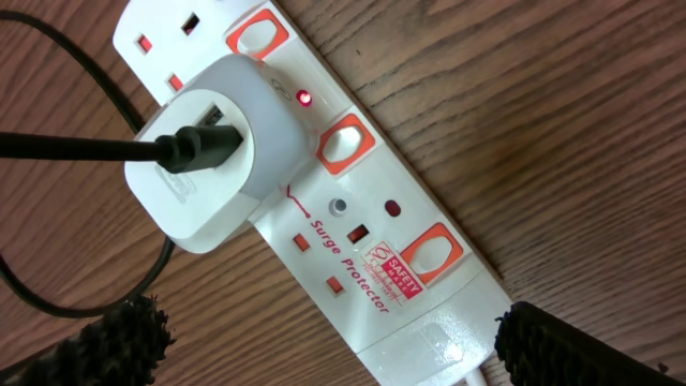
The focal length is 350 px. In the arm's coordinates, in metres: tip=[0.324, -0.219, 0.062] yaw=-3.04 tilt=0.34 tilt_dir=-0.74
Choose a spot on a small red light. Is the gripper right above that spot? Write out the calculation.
Small red light: at (303, 95)
Going straight down, the gripper lands at: (365, 260)
Offset right in the image: about -0.026 m
Offset up in the image: about 0.064 m
Image right, in the arm's axes = (cos(yaw), sin(yaw)) = (cos(-3.04), sin(-3.04)) = (-0.995, -0.101)
Image up, in the arm's axes = (-sin(yaw), cos(yaw)) = (0.101, -0.995)
Move = offset right * image right + offset up * image up = -0.026 * (-0.995, -0.101) + 0.064 * (0.101, -0.995) = (0.032, -0.061) m
Target = tip + move = (0.324, -0.219) + (0.032, -0.061) = (0.356, -0.280) m
Distance to move = sqrt(0.032^2 + (-0.061)^2) = 0.069 m
Lined up (within 0.02 m)? 0.069 >= 0.02, so no
